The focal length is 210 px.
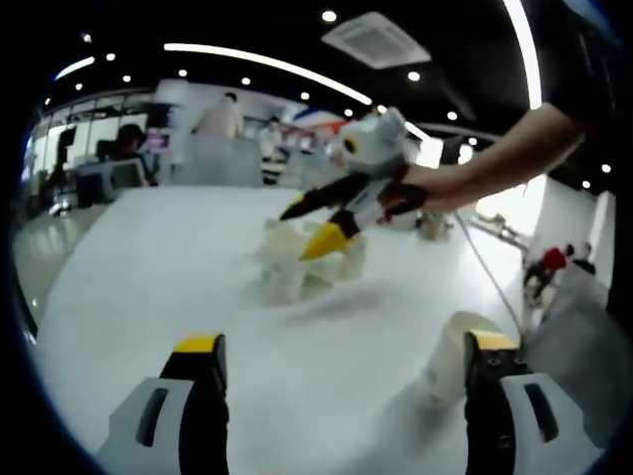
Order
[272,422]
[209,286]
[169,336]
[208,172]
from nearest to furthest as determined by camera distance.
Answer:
[272,422]
[169,336]
[209,286]
[208,172]

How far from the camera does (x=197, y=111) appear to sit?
3509mm

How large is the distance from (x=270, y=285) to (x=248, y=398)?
154mm

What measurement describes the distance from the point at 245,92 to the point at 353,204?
525.4cm

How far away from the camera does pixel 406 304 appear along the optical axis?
327mm

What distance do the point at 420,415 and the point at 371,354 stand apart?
94 mm

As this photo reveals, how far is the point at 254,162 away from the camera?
108.5 cm

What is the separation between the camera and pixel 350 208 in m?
0.219

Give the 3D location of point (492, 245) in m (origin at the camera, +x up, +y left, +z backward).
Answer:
(-0.039, -1.121, -1.037)

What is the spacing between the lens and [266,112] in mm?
4399

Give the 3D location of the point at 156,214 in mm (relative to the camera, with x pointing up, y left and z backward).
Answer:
(67, 456, -482)

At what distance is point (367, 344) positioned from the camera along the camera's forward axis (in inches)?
9.12

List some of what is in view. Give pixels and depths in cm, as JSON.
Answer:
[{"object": "tipped cup", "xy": [455, 353], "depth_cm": 12.2}]

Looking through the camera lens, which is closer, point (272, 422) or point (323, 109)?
point (272, 422)

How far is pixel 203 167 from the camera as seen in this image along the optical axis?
0.915 m

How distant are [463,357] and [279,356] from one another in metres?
0.173

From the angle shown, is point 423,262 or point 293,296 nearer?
point 293,296

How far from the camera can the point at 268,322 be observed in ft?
0.792
